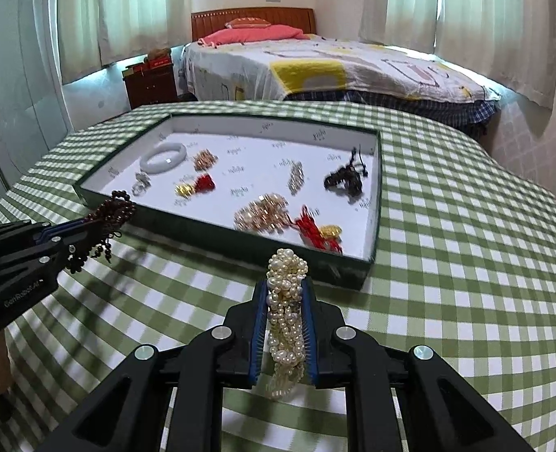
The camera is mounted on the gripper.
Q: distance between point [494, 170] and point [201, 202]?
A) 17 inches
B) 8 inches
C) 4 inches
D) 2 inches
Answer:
A) 17 inches
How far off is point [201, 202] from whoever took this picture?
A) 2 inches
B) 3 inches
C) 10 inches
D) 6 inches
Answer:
C) 10 inches
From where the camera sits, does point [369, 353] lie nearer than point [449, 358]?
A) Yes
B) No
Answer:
A) Yes
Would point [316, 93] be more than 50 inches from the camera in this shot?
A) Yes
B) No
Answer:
B) No
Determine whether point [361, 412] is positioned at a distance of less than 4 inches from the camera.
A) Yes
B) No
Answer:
A) Yes
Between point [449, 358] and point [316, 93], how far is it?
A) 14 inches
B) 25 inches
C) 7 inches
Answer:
B) 25 inches
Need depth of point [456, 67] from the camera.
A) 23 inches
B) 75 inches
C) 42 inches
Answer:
C) 42 inches
